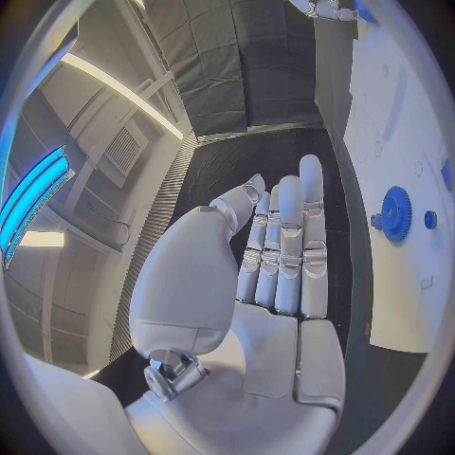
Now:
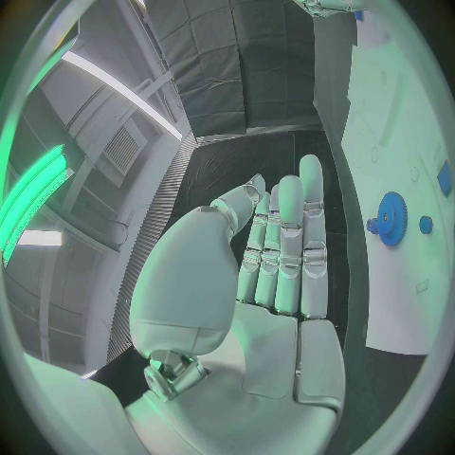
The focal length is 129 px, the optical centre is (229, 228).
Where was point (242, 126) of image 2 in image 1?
[243, 125]
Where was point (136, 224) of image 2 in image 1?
[138, 224]
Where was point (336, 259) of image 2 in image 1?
[338, 257]
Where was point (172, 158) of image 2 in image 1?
[174, 158]
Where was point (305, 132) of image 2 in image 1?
[307, 130]
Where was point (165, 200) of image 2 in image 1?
[167, 200]
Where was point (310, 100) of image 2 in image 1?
[311, 97]
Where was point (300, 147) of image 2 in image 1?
[302, 145]
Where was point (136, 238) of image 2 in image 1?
[139, 238]
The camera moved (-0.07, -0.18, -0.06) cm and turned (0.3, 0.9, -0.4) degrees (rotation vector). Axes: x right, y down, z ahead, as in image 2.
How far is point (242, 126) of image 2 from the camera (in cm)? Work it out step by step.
Match in image 1: (243, 125)
Lens distortion: too large to triangulate
Depth by eye ≈ 116.0 cm
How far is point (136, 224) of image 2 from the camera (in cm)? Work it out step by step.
Match in image 1: (138, 224)
Lens distortion: too large to triangulate
Depth by eye ≈ 132.7 cm
